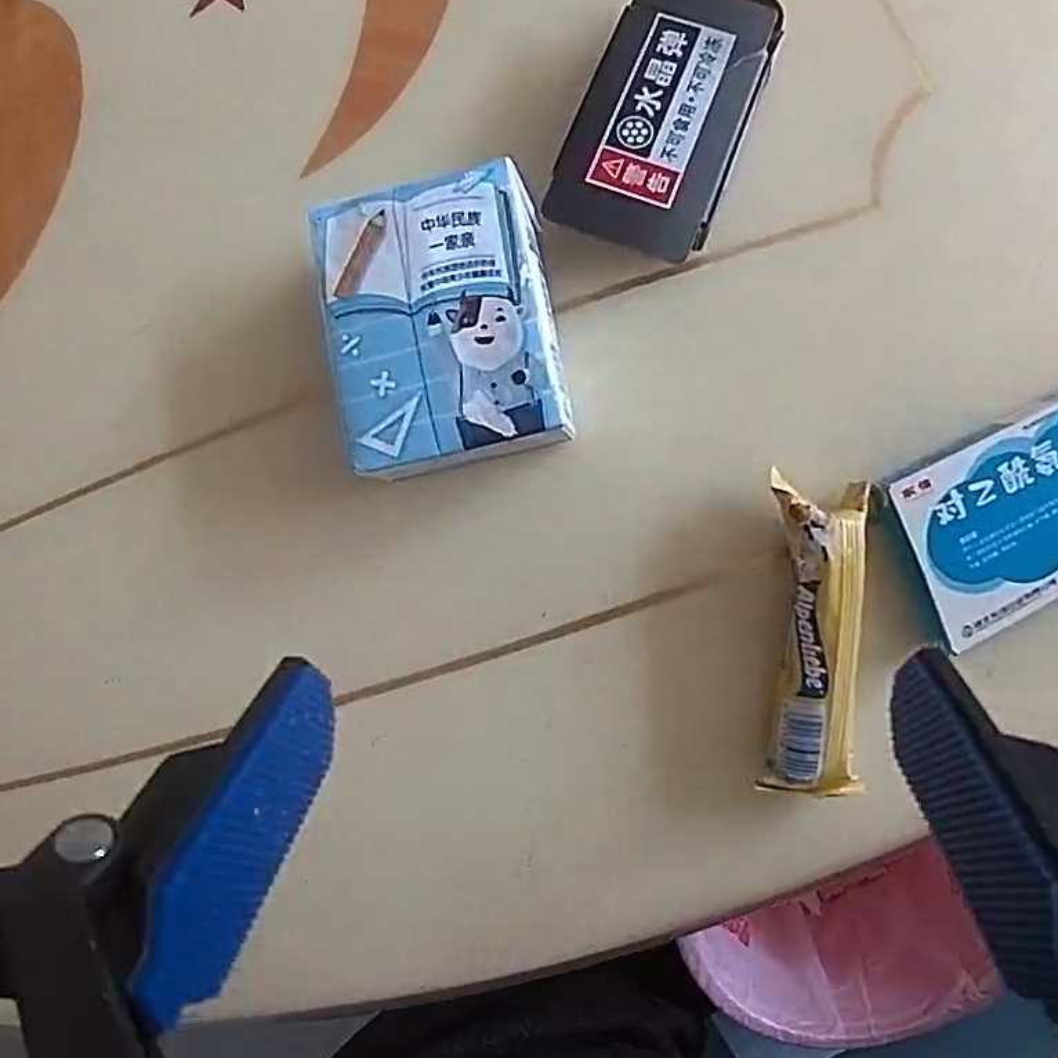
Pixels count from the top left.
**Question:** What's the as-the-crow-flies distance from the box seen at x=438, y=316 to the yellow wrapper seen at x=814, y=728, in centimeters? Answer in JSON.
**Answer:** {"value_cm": 16.6}

